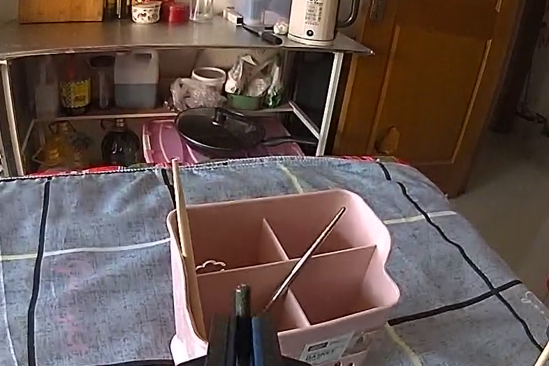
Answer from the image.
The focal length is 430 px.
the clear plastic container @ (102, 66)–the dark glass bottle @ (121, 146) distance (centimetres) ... 33
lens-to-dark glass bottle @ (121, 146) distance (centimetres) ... 160
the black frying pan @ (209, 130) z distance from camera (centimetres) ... 139
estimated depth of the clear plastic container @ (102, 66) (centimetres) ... 141
